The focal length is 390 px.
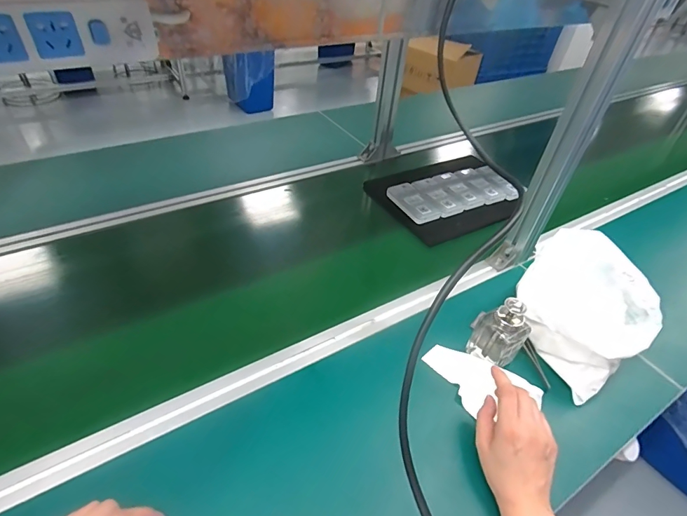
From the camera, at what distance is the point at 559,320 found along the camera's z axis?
1.857 ft

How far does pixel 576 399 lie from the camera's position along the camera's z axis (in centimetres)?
55.0

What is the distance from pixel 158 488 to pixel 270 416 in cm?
13.9

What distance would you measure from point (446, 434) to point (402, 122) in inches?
43.50

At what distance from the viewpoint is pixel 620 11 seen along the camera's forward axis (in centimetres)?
47.2

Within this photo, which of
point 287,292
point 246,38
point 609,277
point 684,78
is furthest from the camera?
point 684,78

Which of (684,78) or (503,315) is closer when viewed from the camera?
(503,315)

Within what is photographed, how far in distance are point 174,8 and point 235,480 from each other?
507 millimetres

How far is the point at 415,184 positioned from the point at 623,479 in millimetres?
1152

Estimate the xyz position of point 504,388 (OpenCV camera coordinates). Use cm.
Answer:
(18.4, 14.9, 45.0)

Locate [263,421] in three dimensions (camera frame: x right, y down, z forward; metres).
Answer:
(-0.100, 0.206, 0.496)

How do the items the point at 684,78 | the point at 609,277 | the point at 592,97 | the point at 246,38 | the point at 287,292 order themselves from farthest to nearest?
1. the point at 684,78
2. the point at 287,292
3. the point at 609,277
4. the point at 592,97
5. the point at 246,38

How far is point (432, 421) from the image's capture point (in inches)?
20.97

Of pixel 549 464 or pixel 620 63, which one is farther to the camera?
pixel 620 63

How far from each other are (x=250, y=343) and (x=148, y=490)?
0.988 ft

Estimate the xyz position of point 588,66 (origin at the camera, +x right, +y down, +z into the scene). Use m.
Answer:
(0.327, -0.255, 0.526)

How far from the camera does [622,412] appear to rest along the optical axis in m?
0.551

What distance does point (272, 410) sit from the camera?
1.661 ft

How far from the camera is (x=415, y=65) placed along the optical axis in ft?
7.818

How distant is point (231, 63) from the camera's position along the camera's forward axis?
256.8cm

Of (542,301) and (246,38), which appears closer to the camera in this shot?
(246,38)

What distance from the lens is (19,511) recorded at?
1.299ft

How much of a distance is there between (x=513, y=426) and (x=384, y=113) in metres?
0.730
